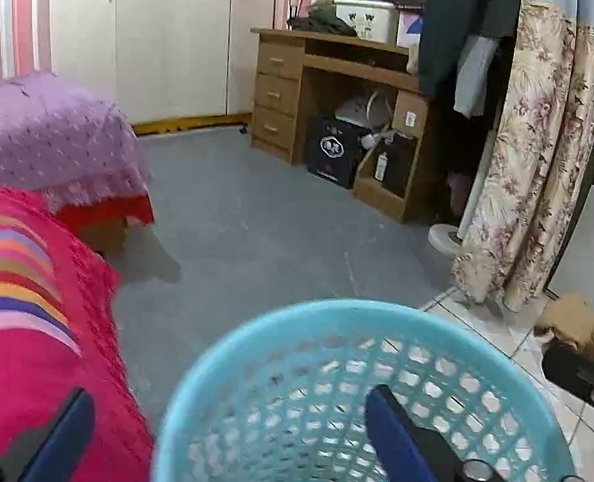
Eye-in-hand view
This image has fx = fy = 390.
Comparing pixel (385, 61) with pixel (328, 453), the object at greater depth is pixel (385, 61).
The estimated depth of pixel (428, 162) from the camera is 1.551 m.
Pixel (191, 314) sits 0.962 m from the camera.
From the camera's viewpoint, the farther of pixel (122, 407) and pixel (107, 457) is pixel (122, 407).
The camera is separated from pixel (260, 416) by 0.265 m.
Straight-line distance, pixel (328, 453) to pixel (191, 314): 0.706 m.
